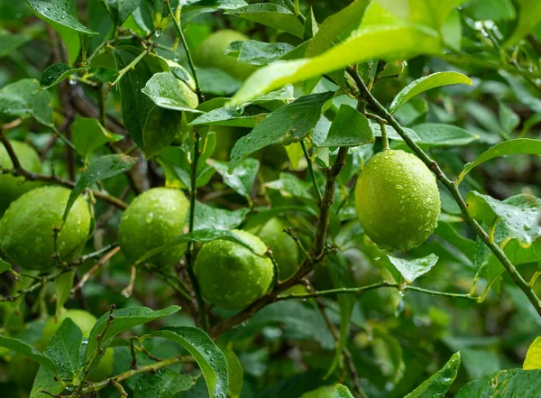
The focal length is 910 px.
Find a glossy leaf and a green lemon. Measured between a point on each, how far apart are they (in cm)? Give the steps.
Glossy leaf: pixel (197, 238), depth: about 71.3 cm
Green lemon: pixel (397, 200), depth: about 63.0 cm
Offset across the image: about 14.9 cm
Depth offset = 71.3 - 63.0 = 8.3 cm
Total distance = sqrt(offset across the image^2 + depth offset^2) = sqrt(14.9^2 + 8.3^2) = 17.1 cm
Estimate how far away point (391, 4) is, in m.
0.490
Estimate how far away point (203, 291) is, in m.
0.785
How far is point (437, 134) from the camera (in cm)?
84.4
